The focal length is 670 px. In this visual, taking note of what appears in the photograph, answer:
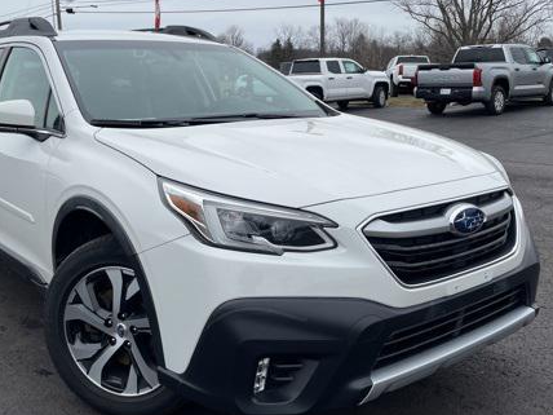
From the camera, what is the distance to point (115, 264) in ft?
9.29

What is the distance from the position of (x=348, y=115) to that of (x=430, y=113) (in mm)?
17188

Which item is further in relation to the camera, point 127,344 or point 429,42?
point 429,42

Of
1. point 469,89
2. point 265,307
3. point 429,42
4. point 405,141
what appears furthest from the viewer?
point 429,42

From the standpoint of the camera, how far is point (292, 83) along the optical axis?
4.54 meters

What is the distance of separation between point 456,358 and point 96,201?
1.63m

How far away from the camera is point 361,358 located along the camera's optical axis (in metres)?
2.40

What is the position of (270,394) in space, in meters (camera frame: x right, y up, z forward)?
(-0.02, -0.68, 2.46)

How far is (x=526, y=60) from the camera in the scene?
67.0ft

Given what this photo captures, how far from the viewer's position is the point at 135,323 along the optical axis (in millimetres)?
2859

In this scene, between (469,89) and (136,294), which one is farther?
(469,89)

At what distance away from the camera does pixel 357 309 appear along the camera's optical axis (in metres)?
2.39

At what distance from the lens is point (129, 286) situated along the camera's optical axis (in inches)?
112

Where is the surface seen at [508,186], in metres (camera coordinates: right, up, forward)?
(1.06, 0.10, 3.12)

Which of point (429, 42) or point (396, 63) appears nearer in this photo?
point (396, 63)

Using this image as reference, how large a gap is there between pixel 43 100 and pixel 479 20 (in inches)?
2234

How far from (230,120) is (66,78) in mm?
905

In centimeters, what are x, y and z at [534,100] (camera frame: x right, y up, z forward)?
(892, 373, 2345)

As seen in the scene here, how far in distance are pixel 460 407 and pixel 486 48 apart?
59.9 ft

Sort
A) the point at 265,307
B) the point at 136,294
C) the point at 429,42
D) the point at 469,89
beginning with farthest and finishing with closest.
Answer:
the point at 429,42 → the point at 469,89 → the point at 136,294 → the point at 265,307

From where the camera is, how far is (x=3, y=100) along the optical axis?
4.18m

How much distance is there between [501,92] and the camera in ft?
63.3

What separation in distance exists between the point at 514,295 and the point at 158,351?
5.20 ft
